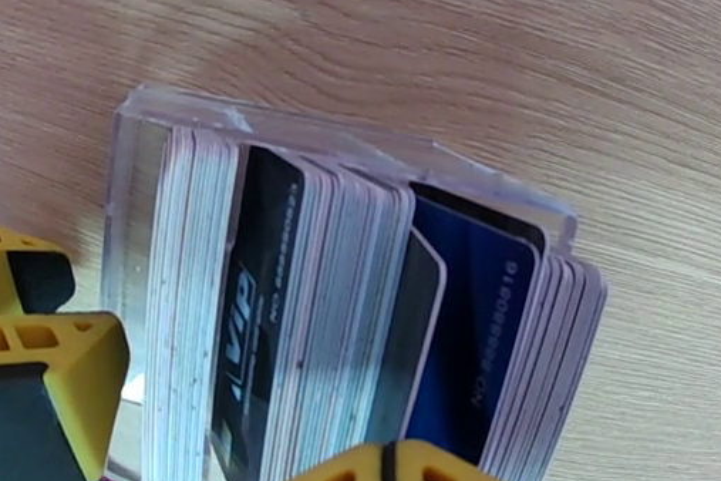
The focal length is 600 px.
If the camera pans steadily, which direction, right or left, makes the blue card at (x=484, y=322) drop out of view soonest?
=> left
Pushing it away from the image centre, which direction does the blue card at (x=484, y=322) go: right or left?
=> right
